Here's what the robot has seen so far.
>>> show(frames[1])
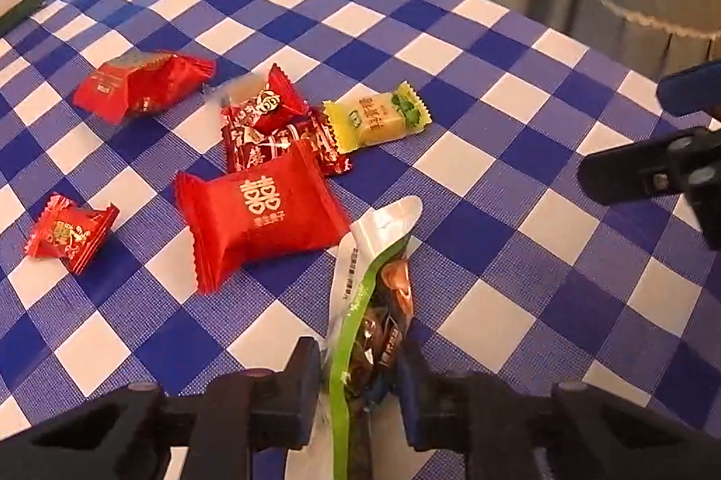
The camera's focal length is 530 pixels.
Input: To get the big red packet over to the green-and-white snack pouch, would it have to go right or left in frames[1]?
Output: right
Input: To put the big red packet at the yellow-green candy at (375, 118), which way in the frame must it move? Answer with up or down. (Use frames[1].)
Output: up
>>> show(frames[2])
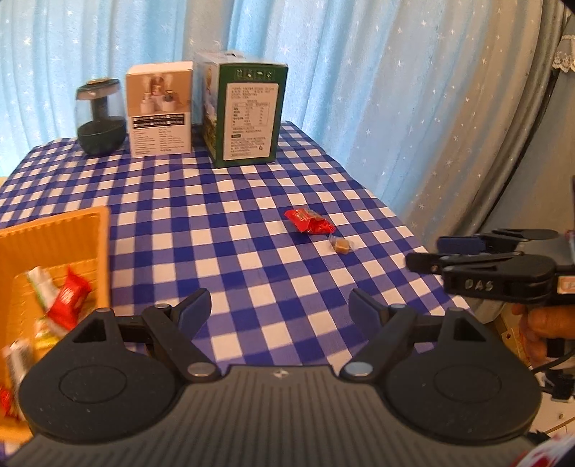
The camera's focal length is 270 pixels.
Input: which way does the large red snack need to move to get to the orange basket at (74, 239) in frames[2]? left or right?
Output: left
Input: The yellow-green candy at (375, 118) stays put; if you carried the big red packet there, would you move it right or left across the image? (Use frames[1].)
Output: right
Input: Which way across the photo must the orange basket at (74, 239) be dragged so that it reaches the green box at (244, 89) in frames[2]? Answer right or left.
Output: right
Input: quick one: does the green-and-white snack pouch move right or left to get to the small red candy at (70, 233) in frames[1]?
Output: left
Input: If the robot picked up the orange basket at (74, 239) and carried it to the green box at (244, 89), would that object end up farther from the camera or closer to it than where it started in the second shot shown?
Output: farther
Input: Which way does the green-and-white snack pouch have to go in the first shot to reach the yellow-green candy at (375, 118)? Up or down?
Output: up
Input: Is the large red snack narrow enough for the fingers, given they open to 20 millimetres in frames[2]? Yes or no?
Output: no
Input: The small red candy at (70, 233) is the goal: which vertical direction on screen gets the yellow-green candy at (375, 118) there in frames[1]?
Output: down
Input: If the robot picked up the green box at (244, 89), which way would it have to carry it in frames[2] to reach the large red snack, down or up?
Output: down
